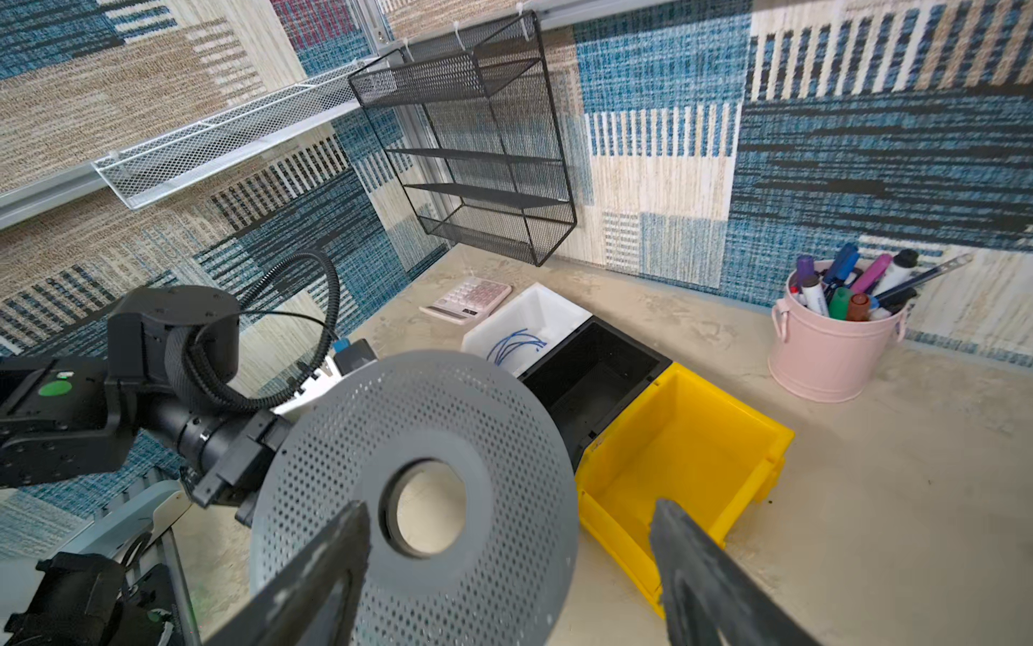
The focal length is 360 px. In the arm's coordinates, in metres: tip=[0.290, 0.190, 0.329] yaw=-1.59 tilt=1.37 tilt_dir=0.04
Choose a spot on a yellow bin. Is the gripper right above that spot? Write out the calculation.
Yellow bin: at (682, 447)
Going straight down, the gripper lands: below the image
Error right in the image ≈ 0.124 m
Error up in the image ≈ 0.193 m
Image right, in the arm's axes = (cos(yaw), sin(yaw)) = (cos(-1.59), sin(-1.59)) = (-0.019, -1.000)
Image up, in the arm's axes = (-sin(yaw), cos(yaw)) = (1.000, -0.019)
Move = error right × image right + error up × image up = 0.124 × (-0.019, -1.000) + 0.193 × (1.000, -0.019) = (0.191, -0.128) m
Target = tip + move = (0.290, 0.190) + (0.191, -0.128) = (0.481, 0.062) m
Length of the move = √(0.191² + (-0.128)²) = 0.230 m
Lined up (within 0.02 m)? 0.230 ≥ 0.02, so no
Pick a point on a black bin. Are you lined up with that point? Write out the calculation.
Black bin: at (592, 380)
Going straight down, the gripper lands: below the image
Error right in the image ≈ 0.043 m
Error up in the image ≈ 0.304 m
Image right, in the arm's axes = (cos(yaw), sin(yaw)) = (cos(-1.59), sin(-1.59)) = (-0.019, -1.000)
Image up, in the arm's axes = (-sin(yaw), cos(yaw)) = (1.000, -0.019)
Move = error right × image right + error up × image up = 0.043 × (-0.019, -1.000) + 0.304 × (1.000, -0.019) = (0.303, -0.049) m
Target = tip + move = (0.290, 0.190) + (0.303, -0.049) = (0.593, 0.141) m
Length of the move = √(0.303² + (-0.049)²) = 0.307 m
Lined up (within 0.02 m)? 0.307 ≥ 0.02, so no
